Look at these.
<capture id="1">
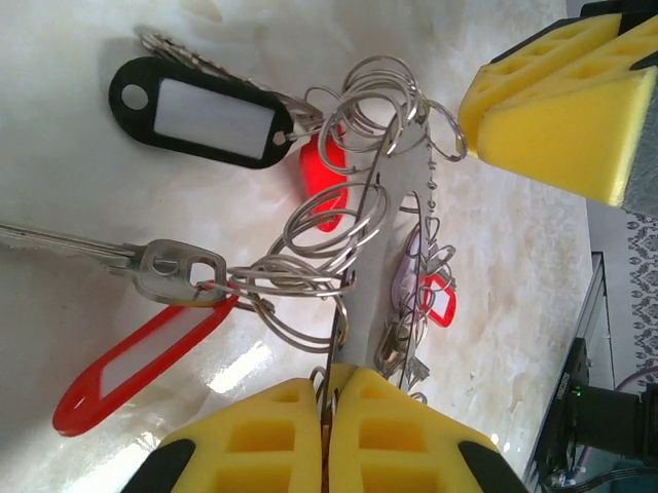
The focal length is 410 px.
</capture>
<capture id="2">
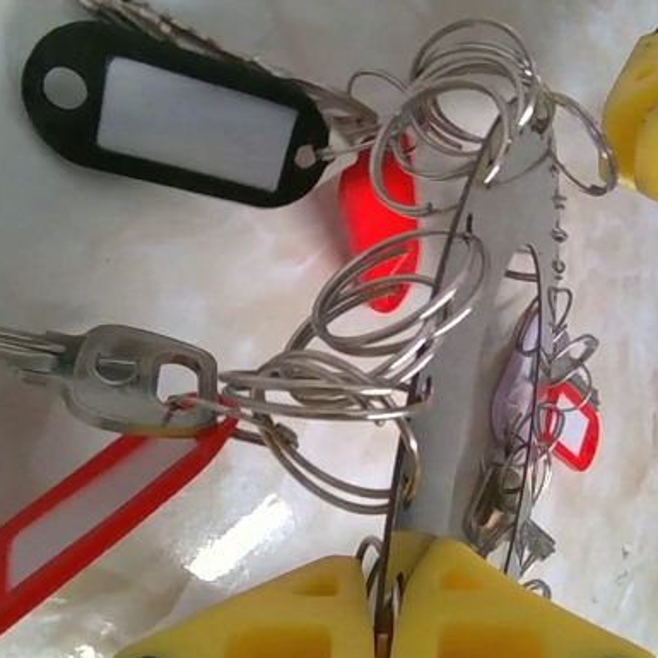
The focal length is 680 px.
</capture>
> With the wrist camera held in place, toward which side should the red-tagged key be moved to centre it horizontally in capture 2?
right
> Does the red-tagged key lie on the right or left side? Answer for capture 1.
left
